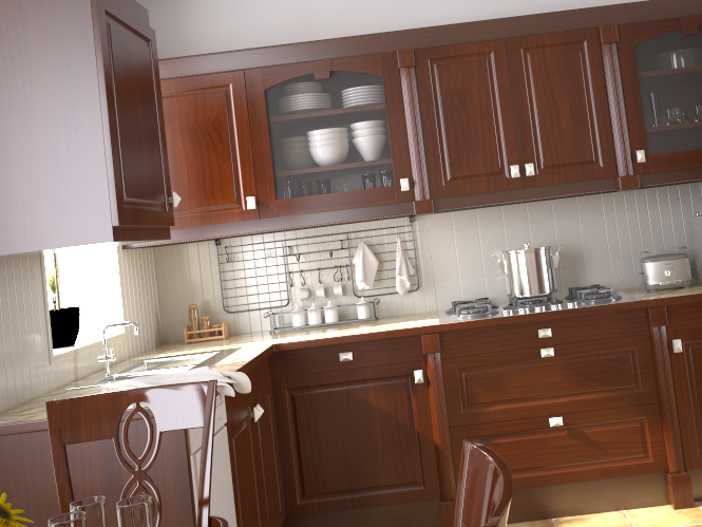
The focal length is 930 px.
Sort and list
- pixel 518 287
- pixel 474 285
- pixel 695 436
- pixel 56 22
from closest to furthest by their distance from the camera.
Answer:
pixel 56 22, pixel 695 436, pixel 518 287, pixel 474 285

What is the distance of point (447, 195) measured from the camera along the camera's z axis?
3.84m

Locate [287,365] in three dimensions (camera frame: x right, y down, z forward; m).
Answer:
(-0.25, 0.40, 3.80)

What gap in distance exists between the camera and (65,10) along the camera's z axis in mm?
2570

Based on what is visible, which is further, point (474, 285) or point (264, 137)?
point (474, 285)

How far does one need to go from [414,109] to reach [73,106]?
1.61 metres

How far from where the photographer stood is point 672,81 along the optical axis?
3738 millimetres

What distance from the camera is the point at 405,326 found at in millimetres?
3768

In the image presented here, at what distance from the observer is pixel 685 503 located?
3638 millimetres

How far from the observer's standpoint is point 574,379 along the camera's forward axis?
12.1ft

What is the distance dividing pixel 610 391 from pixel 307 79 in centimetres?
176

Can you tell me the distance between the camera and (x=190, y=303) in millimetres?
4416

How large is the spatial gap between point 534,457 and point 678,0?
1966 mm

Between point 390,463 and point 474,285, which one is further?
point 474,285

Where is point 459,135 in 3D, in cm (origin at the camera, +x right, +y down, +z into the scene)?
(45, -53, 382)

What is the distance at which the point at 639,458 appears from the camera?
3697 millimetres

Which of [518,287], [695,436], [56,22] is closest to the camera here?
[56,22]

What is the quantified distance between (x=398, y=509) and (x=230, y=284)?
50.8 inches

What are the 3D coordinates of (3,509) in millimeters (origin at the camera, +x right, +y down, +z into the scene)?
(-347, 244, 999)

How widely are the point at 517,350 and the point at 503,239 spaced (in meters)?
0.72

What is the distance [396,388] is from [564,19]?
1.67 m

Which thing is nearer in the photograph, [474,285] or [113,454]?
[113,454]

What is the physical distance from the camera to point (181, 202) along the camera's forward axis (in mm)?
3937
